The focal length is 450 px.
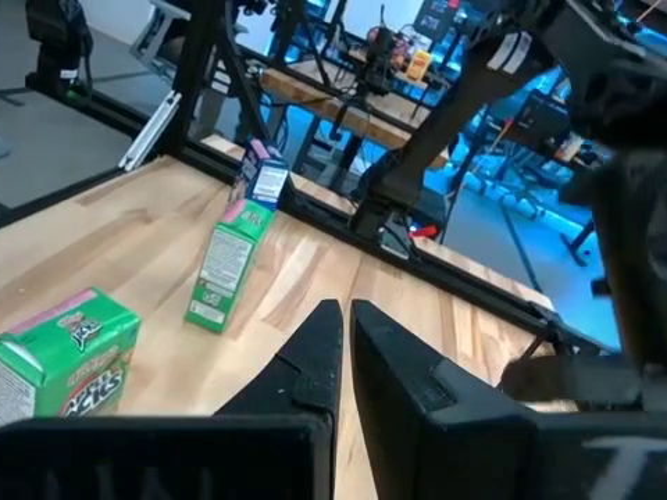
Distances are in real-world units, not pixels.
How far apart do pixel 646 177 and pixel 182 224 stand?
0.525m

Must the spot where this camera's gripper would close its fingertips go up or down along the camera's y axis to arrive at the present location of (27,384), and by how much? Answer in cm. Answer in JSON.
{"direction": "down", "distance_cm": 5.1}

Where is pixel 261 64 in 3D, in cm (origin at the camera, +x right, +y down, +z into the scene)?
(-29.3, -75.8, 182.4)

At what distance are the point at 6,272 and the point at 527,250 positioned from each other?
414.3 centimetres

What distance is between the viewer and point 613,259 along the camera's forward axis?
249mm

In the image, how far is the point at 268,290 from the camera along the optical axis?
569mm

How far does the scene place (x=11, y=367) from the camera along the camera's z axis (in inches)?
8.83

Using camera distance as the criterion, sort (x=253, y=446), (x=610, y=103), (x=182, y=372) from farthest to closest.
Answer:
(x=182, y=372)
(x=610, y=103)
(x=253, y=446)

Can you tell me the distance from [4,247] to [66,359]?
284 mm

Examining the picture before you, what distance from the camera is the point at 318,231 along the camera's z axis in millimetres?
773

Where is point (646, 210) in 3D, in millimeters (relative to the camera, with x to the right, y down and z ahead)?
(161, -20, 238)

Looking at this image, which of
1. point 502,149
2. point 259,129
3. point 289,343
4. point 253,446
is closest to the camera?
point 253,446

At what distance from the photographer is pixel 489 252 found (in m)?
3.591

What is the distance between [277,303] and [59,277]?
0.239 m

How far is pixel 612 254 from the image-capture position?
0.251 m

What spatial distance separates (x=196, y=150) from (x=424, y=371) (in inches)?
31.65

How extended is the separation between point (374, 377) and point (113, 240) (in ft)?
1.694

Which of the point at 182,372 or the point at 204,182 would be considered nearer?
the point at 182,372

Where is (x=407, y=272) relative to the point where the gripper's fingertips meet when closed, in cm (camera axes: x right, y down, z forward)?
(12.0, 2.1, 66.7)

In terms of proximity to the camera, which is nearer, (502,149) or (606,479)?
(606,479)

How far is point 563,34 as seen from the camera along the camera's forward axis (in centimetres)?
38.1

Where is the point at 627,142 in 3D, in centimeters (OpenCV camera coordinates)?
(17.3, -6.3, 27.2)

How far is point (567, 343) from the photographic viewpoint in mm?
756

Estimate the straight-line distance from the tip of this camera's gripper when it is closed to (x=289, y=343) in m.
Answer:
0.032

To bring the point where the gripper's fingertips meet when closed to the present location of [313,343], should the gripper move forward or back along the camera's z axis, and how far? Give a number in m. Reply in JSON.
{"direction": "back", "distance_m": 0.030}

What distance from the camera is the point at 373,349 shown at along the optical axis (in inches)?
3.19

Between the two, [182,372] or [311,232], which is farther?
[311,232]
